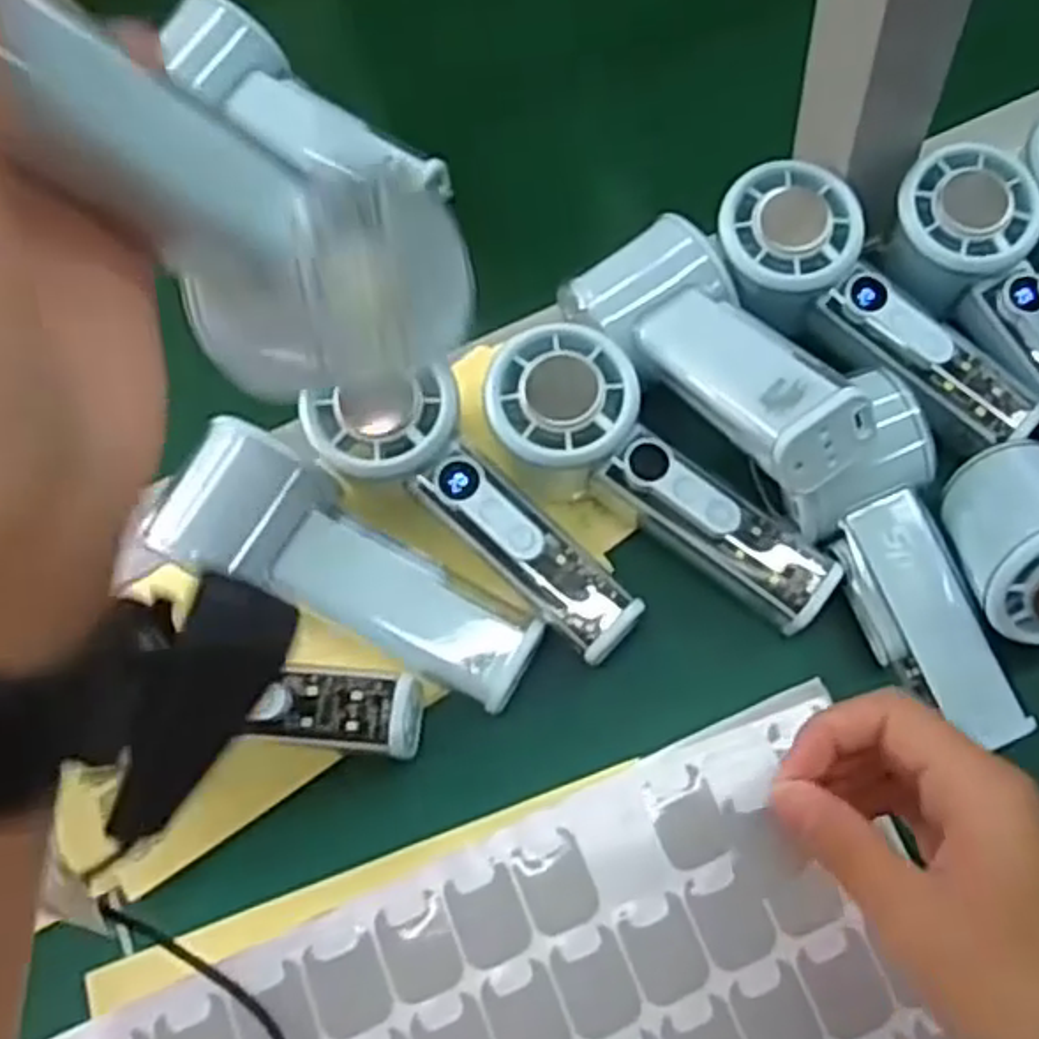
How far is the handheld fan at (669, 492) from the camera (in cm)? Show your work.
Endpoints: (508, 342), (803, 630)
Actual span ≈ 16.5 cm
Apparent span = √((803 − 508)² + (630 − 342)²) = 412 px
Focal length ≈ 1010 px
Depth = focal length × actual span ÷ apparent span = 1010 × 16.5 ÷ 412 = 40.4 cm
